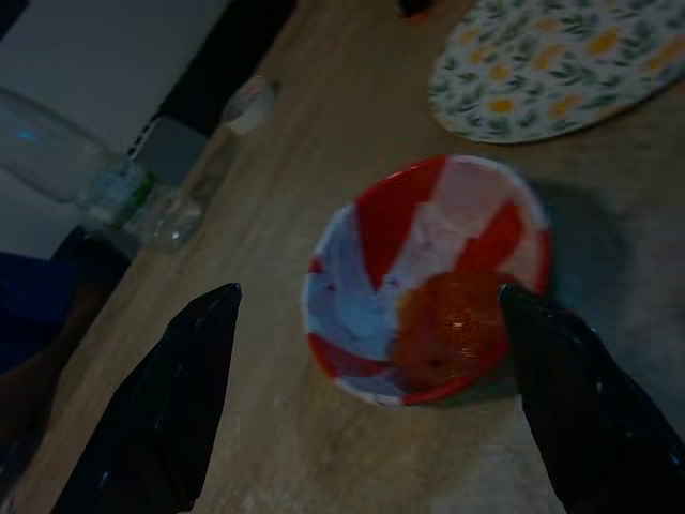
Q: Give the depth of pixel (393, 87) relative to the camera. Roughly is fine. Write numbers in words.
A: sixteen inches
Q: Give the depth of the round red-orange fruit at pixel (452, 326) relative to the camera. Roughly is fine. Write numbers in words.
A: eight inches
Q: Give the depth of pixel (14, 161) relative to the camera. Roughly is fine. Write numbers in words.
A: sixteen inches
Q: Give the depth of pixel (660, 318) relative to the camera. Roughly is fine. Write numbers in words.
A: seven inches
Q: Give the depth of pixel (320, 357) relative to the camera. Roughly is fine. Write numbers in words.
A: eight inches
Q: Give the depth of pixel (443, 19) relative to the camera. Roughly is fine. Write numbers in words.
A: sixteen inches
